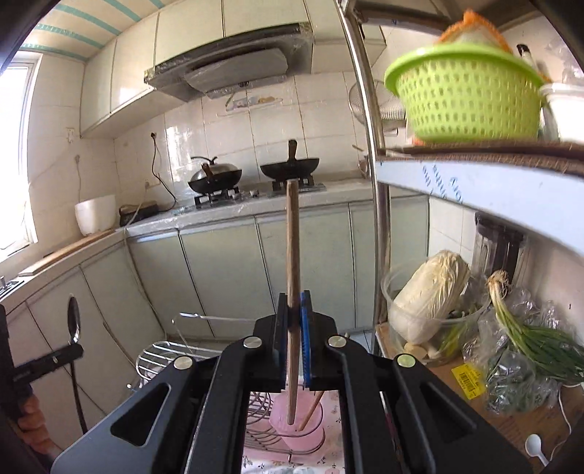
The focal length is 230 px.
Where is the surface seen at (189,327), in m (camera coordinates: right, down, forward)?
(-0.624, 0.521, 1.177)

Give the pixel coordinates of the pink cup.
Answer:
(296, 423)

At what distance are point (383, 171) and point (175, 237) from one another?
964mm

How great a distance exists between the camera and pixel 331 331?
3.59 inches

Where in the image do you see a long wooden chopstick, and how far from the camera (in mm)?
(293, 252), 113 mm

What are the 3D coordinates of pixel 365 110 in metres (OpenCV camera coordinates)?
(0.146, -0.263, 0.382)

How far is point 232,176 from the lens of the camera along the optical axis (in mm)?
1146

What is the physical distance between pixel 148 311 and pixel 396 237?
1419 mm

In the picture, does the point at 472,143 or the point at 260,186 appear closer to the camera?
the point at 472,143

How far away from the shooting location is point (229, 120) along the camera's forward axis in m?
1.316

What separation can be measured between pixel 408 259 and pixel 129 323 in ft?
4.846

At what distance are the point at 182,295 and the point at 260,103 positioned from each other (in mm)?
1279

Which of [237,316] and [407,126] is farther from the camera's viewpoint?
[237,316]

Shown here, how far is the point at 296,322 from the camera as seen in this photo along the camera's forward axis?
0.110 metres

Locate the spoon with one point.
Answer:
(74, 325)

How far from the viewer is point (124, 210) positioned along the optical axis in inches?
45.16

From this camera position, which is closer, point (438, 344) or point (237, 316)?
point (438, 344)

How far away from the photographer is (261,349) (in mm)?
78

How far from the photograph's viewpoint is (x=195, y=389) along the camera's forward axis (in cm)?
6.1

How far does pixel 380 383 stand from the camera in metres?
0.066
